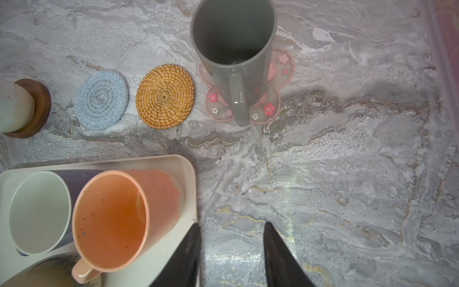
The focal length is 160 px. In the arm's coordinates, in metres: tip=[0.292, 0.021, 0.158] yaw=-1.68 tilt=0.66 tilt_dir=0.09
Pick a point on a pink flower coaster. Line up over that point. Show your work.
Pink flower coaster: pixel (265, 110)
Where the gripper would land: (243, 194)
Gap right in the picture ≈ 0.035 m
Gap up in the picture ≈ 0.118 m
Picture right, in the arm's axes = (cos(yaw), sin(yaw)) = (cos(-1.68), sin(-1.68)) = (-0.109, -0.994)
Picture up, in the arm's axes = (-sin(yaw), cos(yaw)) = (0.994, -0.109)
Move = gap right × picture right + gap up × picture up = 0.035 × (-0.109, -0.994) + 0.118 × (0.994, -0.109) = (0.113, -0.048) m
New position = tip + move = (0.292, 0.021) + (0.113, -0.048) = (0.405, -0.027) m
Distance to move = √(0.113² + (-0.048)²) = 0.123 m
Lined up before the move (within 0.02 m)? 0.123 ≥ 0.02, so no
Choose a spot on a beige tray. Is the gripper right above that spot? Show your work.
Beige tray: pixel (139, 274)
Where the gripper would land: (243, 194)
Gap right in the picture ≈ -0.160 m
Gap up in the picture ≈ -0.112 m
Picture right, in the arm's axes = (cos(yaw), sin(yaw)) = (cos(-1.68), sin(-1.68)) = (-0.109, -0.994)
Picture up, in the arm's axes = (-sin(yaw), cos(yaw)) = (0.994, -0.109)
Move = gap right × picture right + gap up × picture up = -0.160 × (-0.109, -0.994) + (-0.112) × (0.994, -0.109) = (-0.094, 0.171) m
New position = tip + move = (0.292, 0.021) + (-0.094, 0.171) = (0.198, 0.192) m
Distance to move = √((-0.094)² + 0.171²) = 0.195 m
Lined up (within 0.02 m)? 0.195 ≥ 0.02, so no
